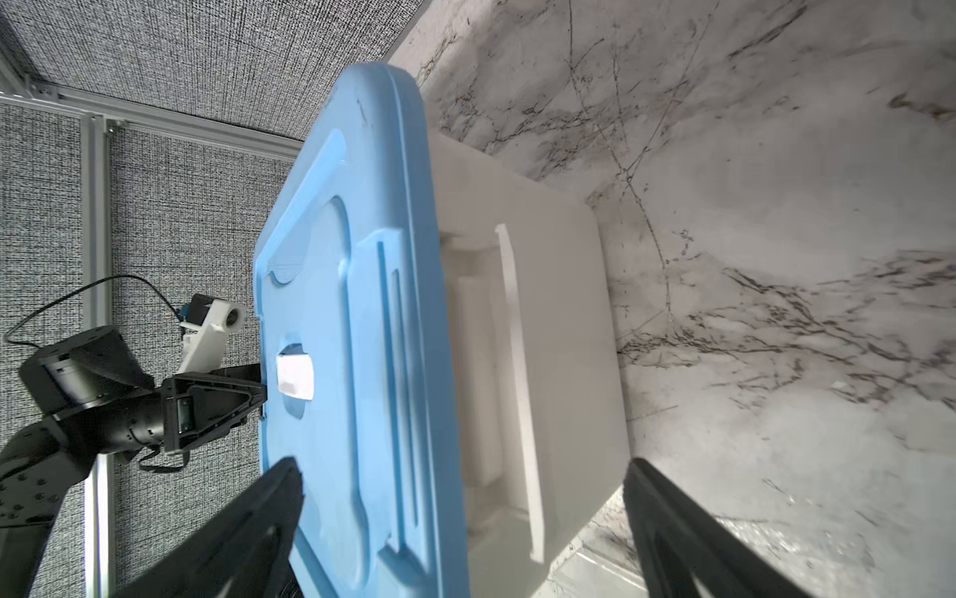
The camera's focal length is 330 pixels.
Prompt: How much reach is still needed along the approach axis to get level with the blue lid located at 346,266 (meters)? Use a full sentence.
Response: The forward offset of the blue lid located at 346,266 from the gripper's fingertips along the gripper's axis is 0.068 m.

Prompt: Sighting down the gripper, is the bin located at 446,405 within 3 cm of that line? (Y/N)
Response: Y

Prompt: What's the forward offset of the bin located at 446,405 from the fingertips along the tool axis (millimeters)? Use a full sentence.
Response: Along where the gripper points, the separation between its tips and the bin located at 446,405 is 16 mm.

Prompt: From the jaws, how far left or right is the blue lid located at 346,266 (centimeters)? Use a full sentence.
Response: Compared with the fingertips, the blue lid located at 346,266 sits off to the side by 4.7 cm left.

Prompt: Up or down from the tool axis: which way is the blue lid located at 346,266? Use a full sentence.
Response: To aim directly at the blue lid located at 346,266, the end effector must shift, in its own frame, up.

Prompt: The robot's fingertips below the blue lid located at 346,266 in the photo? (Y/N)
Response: Y.

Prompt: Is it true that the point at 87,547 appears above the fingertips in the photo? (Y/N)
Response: N.

